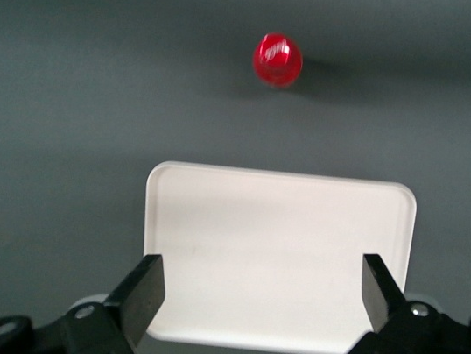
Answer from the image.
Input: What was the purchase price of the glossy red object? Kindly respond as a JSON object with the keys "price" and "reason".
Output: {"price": null, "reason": "The purchase price cannot be determined from the photograph."}
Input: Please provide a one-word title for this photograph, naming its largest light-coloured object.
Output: Tray
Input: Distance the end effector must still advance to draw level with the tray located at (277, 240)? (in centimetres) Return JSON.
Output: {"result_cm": 31.6}
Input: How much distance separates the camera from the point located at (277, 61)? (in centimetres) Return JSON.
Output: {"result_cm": 32.8}
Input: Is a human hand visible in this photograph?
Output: No, no human hand is visible in the photograph.
